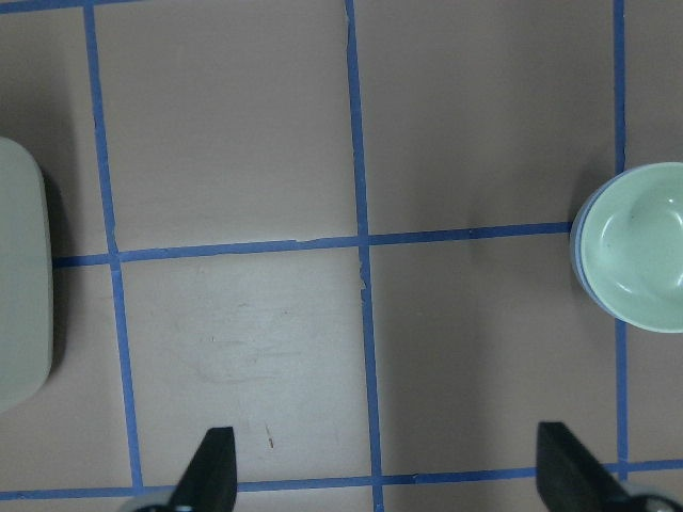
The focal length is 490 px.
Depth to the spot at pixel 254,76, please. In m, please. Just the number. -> 0.455
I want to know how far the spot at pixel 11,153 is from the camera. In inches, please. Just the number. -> 16.9
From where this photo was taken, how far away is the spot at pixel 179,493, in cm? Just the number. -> 11.2
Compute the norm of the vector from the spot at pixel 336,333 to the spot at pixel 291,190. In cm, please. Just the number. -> 14.2
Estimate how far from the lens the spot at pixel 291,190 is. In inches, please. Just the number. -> 18.2
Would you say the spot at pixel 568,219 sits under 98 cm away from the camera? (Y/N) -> Y
